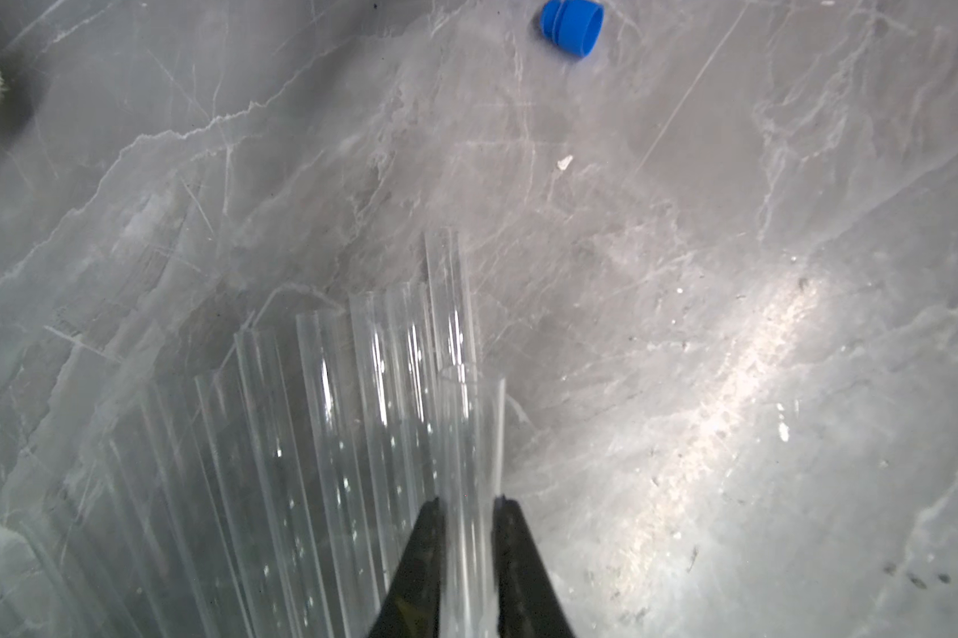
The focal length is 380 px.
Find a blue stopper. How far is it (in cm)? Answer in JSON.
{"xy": [573, 17], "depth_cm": 13.4}
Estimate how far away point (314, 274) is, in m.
0.163
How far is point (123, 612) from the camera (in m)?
0.172
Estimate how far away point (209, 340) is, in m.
0.171
